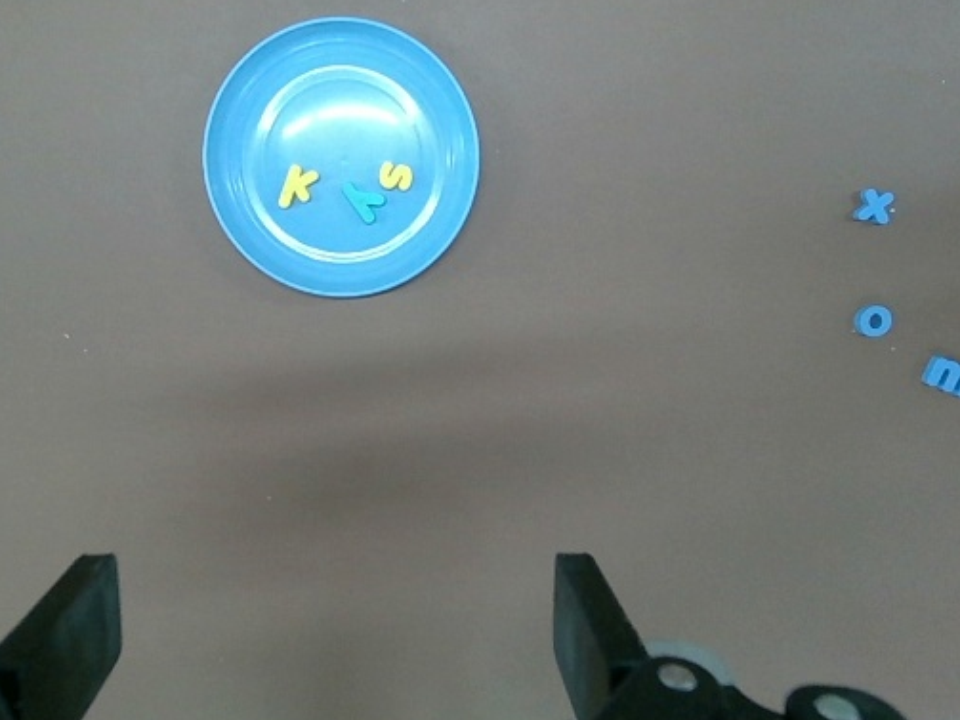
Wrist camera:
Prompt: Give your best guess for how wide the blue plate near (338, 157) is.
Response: Maybe 197 millimeters.

